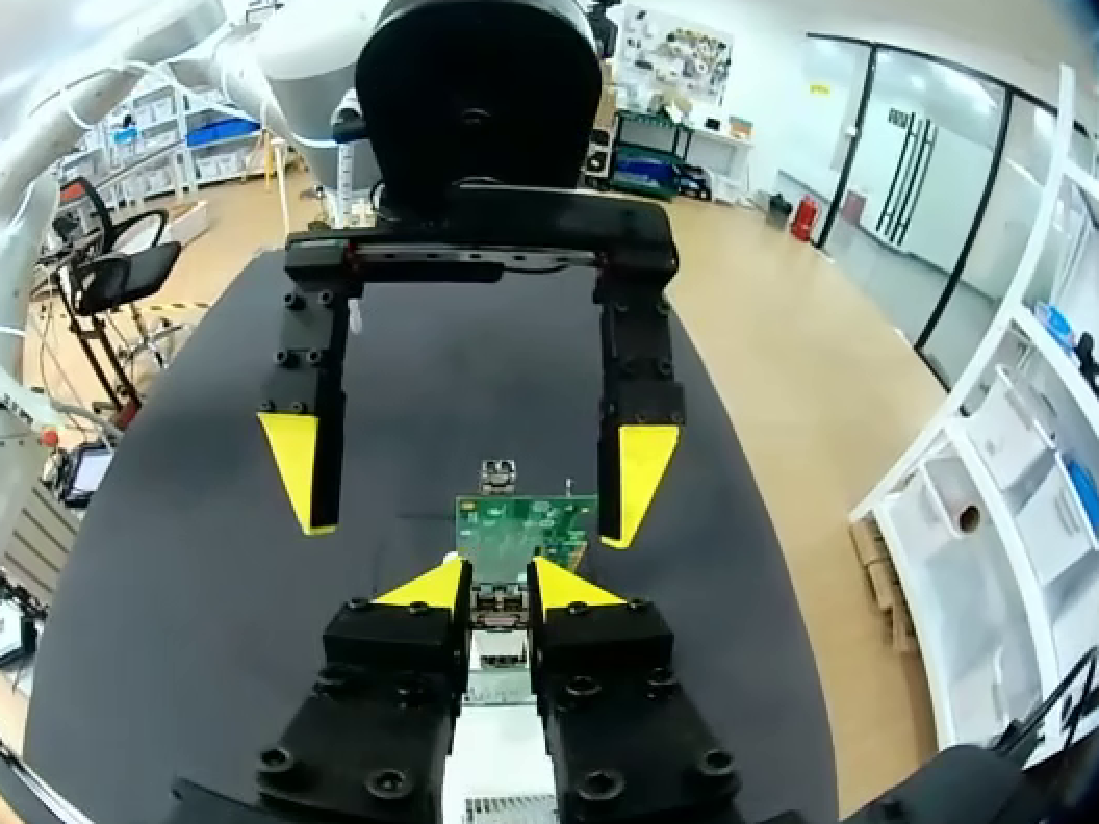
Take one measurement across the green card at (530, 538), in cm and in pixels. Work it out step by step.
Physical span ≈ 6.7 cm
Endpoints: (454, 538), (588, 538)
Span in pixels = 588 − 454 = 134 px
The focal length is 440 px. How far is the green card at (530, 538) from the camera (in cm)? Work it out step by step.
Depth = focal length × physical span / span in pixels = 440 × 6.7 / 134 = 22.0 cm
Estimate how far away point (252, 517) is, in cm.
31.5
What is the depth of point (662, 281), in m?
0.135
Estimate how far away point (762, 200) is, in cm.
360.8
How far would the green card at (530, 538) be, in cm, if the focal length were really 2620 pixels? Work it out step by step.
Depth = focal length × physical span / span in pixels = 2620 × 6.7 / 134 = 131.0 cm
